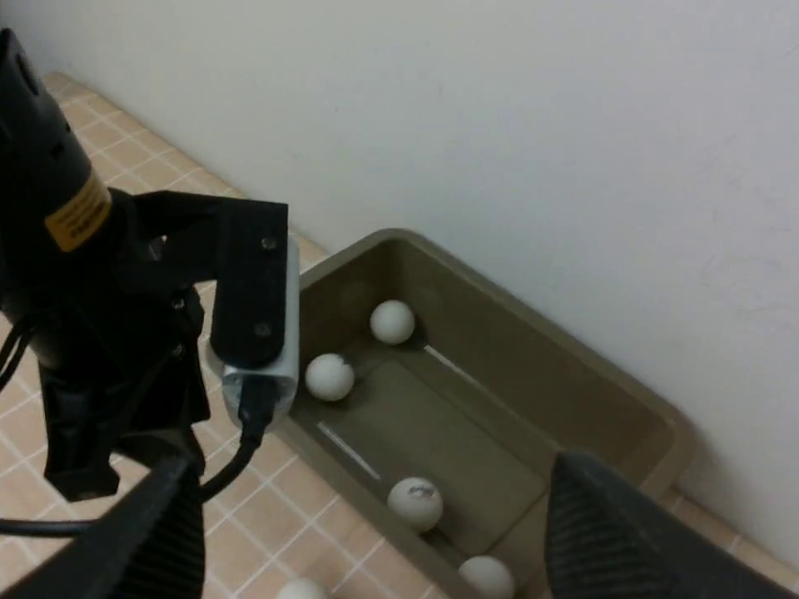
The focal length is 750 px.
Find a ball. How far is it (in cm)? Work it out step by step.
Position in the image: (416, 502)
Edges: (397, 482), (438, 520)
Size in the image = √((438 - 397)² + (520 - 482)²) = 56 px
Physical size ≈ 3.9 cm
Distance from the camera = focal length · physical size / size in the image = 750 · 3.9 / 56 = 52.2 cm
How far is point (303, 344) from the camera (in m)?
0.64
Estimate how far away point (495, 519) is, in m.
0.58
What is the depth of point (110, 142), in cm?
85.8
